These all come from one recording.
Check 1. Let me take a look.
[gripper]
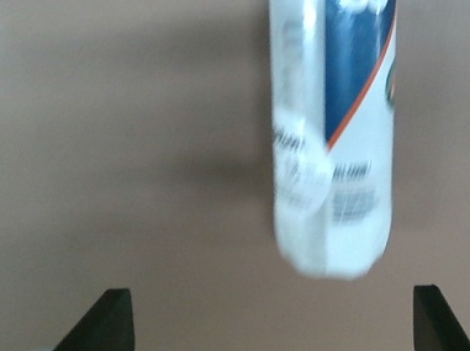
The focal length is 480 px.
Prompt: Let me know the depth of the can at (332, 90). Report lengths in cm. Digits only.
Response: 26.6

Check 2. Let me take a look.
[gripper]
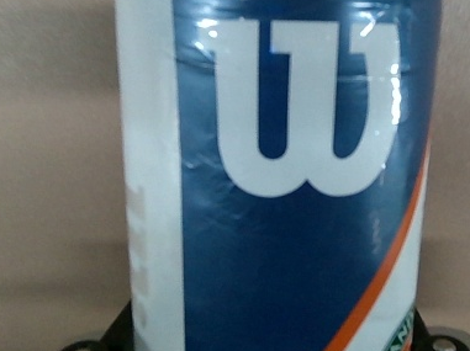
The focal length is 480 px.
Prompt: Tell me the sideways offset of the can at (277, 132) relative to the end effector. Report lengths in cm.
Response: 0.5 right

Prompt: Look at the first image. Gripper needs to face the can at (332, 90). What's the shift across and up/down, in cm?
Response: 2.7 right and 6.5 up

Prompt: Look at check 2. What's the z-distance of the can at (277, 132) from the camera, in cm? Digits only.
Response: 8.5

